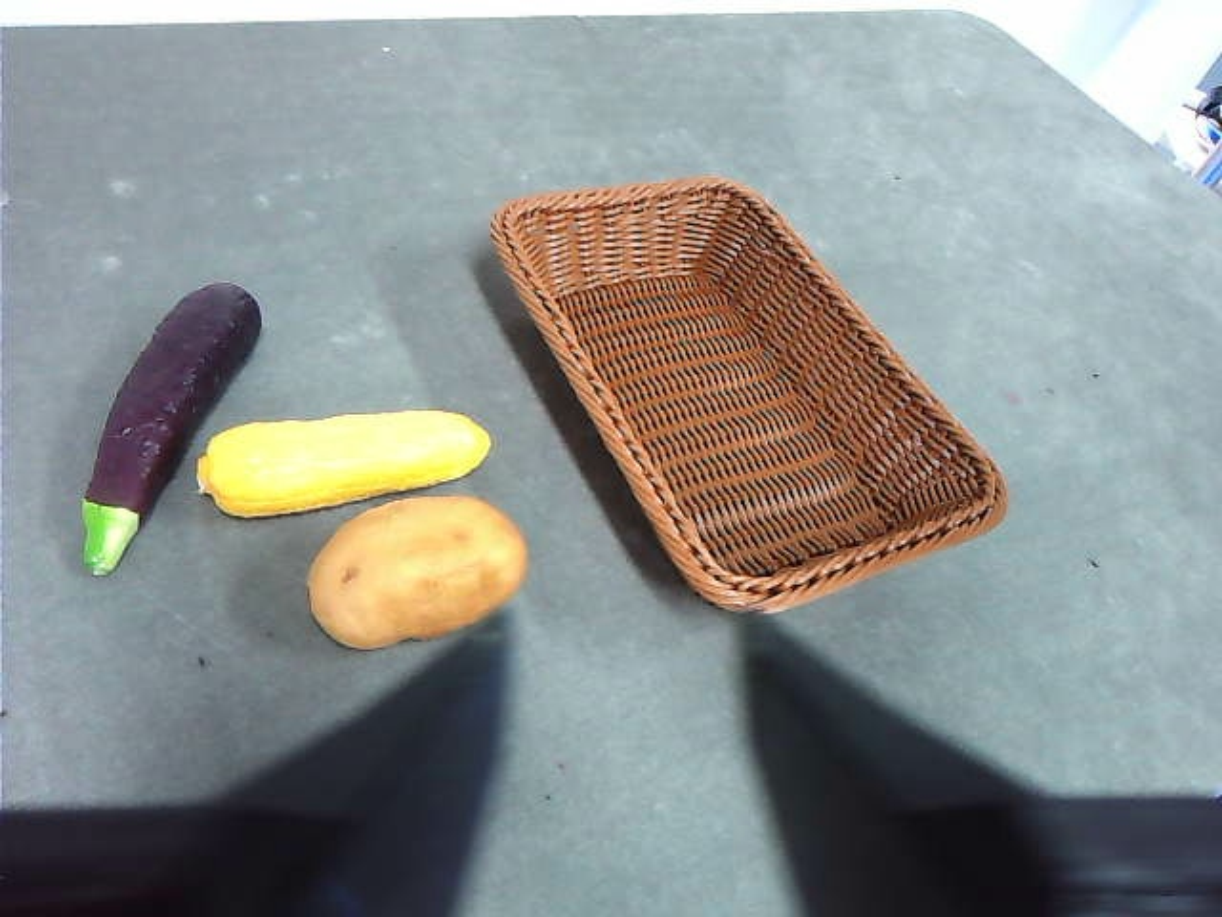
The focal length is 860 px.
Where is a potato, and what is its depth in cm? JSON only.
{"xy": [419, 570], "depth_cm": 35.6}
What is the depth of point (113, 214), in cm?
51.7
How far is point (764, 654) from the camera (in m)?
0.11
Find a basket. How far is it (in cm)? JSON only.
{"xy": [747, 394], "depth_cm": 52.8}
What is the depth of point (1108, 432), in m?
0.59
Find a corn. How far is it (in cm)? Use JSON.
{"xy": [346, 463], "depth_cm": 40.4}
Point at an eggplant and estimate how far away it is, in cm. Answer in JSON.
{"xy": [170, 394], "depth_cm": 40.6}
